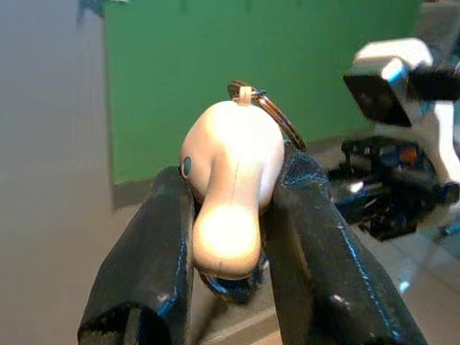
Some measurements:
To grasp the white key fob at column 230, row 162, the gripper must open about 2.2 cm.
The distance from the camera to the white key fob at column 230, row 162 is 8.0 cm.
